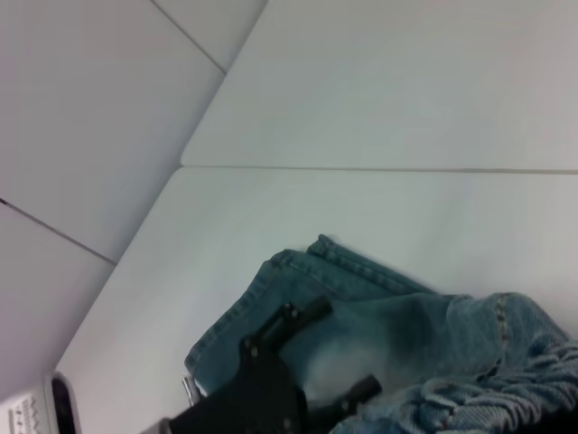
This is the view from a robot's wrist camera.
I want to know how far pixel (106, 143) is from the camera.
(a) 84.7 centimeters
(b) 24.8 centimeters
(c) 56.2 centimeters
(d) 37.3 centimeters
a
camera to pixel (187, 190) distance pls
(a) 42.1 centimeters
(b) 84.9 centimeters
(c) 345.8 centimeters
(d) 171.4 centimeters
b
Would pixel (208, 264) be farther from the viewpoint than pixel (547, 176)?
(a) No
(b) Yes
b
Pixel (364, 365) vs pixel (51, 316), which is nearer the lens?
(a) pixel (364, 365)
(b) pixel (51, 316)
a
